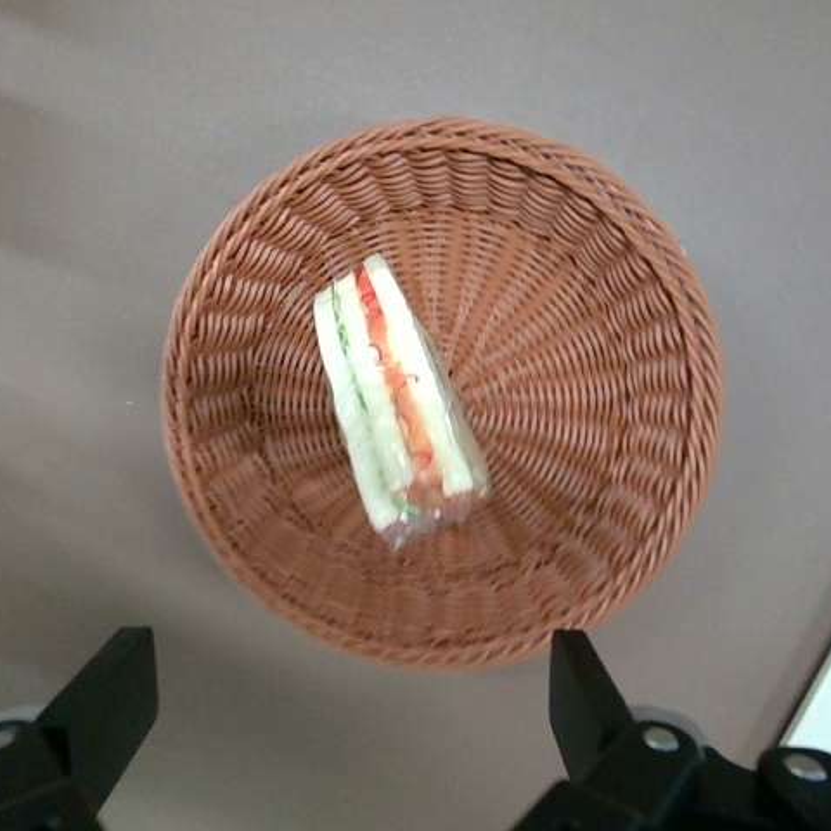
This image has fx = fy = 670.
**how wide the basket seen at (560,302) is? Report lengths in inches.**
11.4

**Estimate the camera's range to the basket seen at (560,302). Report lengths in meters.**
0.376

